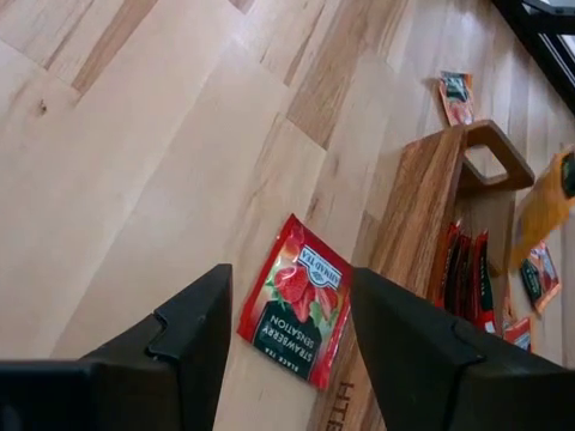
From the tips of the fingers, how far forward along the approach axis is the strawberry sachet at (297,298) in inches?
approx. 3.6 in
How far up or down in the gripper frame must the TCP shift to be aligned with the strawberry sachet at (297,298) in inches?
down 2.3 in
